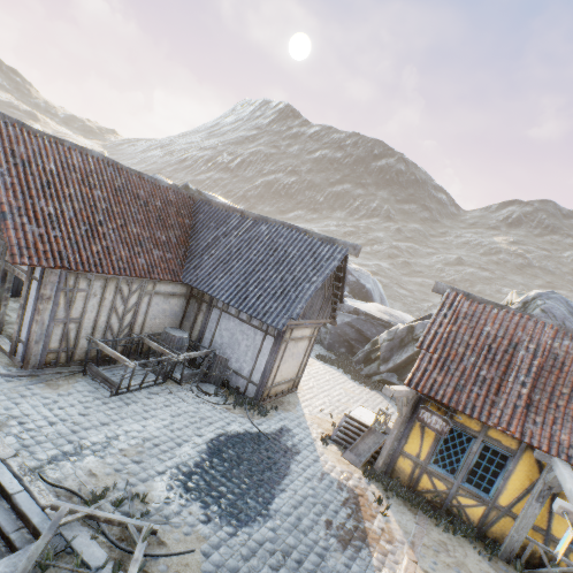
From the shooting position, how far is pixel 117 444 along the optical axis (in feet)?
25.6

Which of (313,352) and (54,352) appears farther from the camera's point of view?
(313,352)

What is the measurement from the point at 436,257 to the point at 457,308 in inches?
2863

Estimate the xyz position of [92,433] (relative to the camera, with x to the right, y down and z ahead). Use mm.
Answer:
(-4369, 3311, 7870)

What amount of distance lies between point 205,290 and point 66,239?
4.39 m

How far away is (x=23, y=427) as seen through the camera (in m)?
7.28

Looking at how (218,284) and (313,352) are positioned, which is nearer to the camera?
(218,284)

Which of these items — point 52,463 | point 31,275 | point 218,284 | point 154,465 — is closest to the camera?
point 52,463

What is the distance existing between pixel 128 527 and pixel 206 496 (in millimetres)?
1837

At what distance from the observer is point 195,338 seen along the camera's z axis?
13.5 metres

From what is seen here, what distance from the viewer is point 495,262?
80.0m

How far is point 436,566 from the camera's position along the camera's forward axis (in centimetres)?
766

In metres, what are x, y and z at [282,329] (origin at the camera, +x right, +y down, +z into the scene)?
(-0.14, 1.32, 10.95)

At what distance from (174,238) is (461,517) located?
40.7 feet

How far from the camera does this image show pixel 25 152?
9.72 m

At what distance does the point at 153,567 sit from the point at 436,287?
10.5 metres

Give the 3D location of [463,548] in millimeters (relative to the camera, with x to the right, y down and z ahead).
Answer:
(4269, 6353, 8615)

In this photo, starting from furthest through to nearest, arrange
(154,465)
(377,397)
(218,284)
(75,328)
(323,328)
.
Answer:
(323,328) → (377,397) → (218,284) → (75,328) → (154,465)

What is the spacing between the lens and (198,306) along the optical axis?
44.3 ft

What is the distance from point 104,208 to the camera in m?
11.1

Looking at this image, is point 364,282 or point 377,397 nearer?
point 377,397

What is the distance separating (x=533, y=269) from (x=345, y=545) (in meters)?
89.3

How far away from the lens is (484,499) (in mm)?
9222
